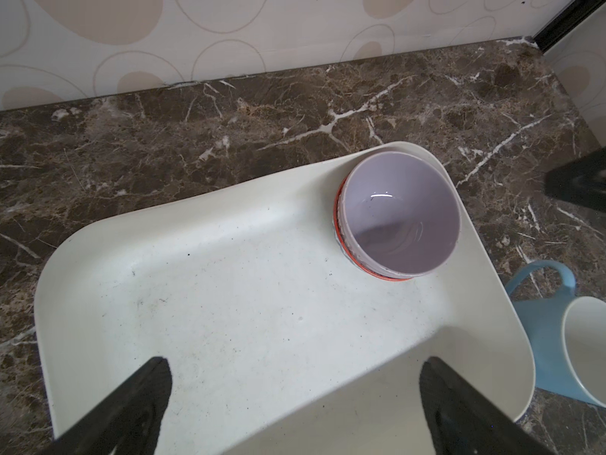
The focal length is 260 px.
Quick one: lateral offset from the jaws to the light blue mug located at (587, 357)? Round it.
Right 28 cm.
Are you pointing at the lilac-inside bowl located at (397, 201) closely enough that the miss is under 5 cm?
No.
camera to the light blue mug located at (587, 357) distance pls
Round it.
24 cm.
how far ahead of the gripper tips is the lilac-inside bowl located at (397, 201) along its axis
Round it.
20 cm.
